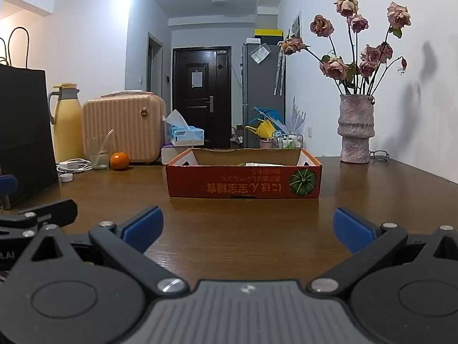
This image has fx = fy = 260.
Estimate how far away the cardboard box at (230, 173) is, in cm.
53.7
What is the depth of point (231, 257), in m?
0.315
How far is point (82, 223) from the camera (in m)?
0.371
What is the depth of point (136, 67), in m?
3.119
